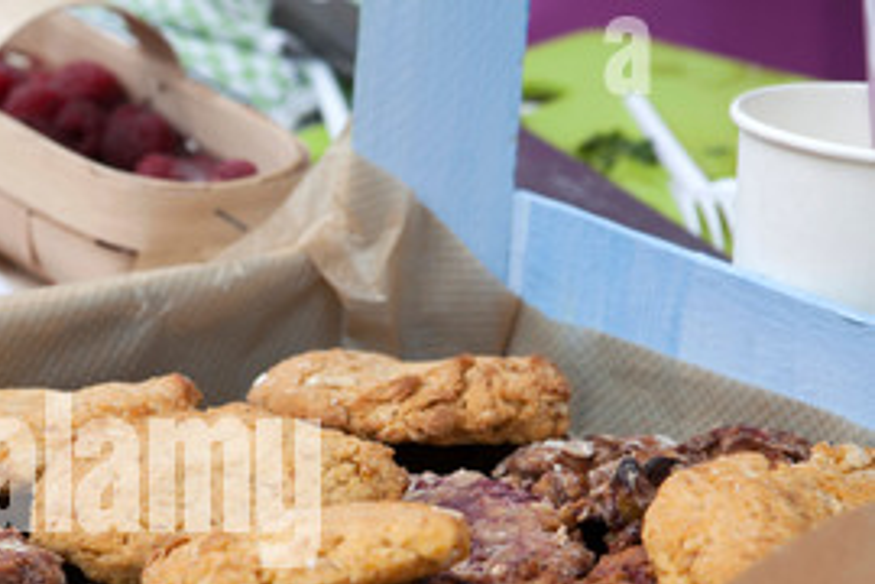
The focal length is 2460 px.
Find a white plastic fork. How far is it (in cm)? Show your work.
Position in the image: (688, 180)
Edges: (633, 95), (730, 244)
Span in pixels = sqrt((730 - 633)^2 + (244 - 95)^2) = 178 px
Physical span: about 5.7 cm
Distance from the camera = focal length * physical span / span in pixels = 2460 * 5.7 / 178 = 78.8 cm
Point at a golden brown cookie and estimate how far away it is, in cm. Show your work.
Position in the image: (196, 485)
Edges: (34, 514), (390, 449)
Span in pixels = sqrt((390 - 34)^2 + (514 - 449)^2) = 362 px
Physical span: about 7.2 cm
Distance from the camera = focal length * physical span / span in pixels = 2460 * 7.2 / 362 = 48.9 cm
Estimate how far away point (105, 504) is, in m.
0.485
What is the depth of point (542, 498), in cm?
49.7
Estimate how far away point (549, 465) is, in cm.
50.6
